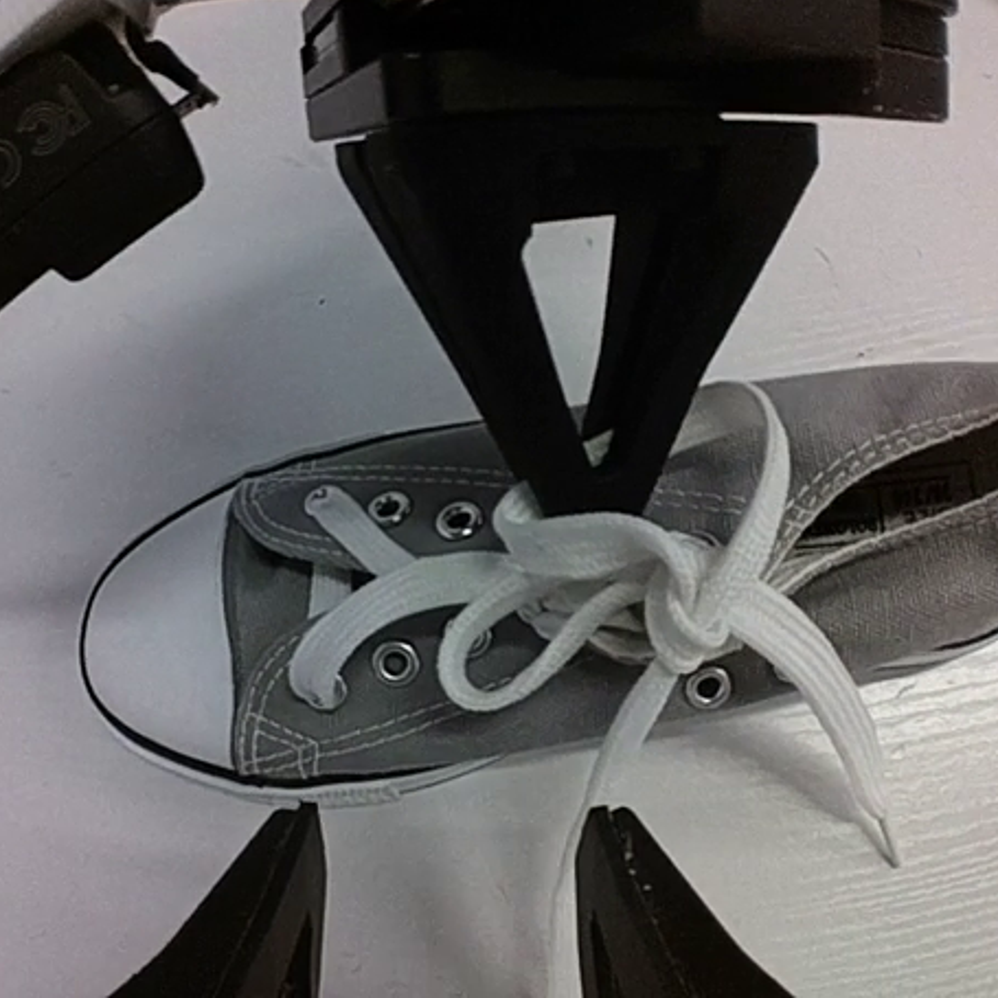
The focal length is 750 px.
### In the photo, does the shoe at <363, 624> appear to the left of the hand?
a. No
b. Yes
b

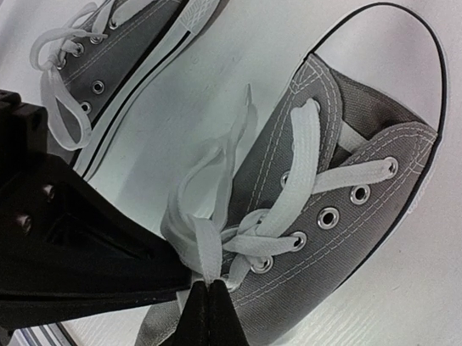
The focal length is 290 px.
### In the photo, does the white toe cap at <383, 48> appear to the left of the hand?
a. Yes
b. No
b

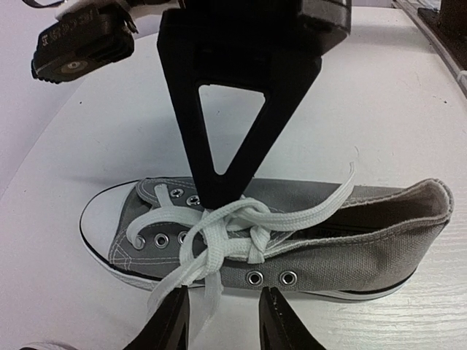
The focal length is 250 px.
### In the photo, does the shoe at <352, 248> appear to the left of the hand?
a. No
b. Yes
a

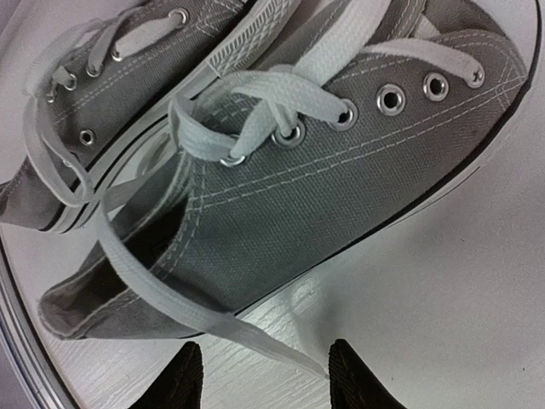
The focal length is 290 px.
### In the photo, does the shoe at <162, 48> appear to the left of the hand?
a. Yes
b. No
a

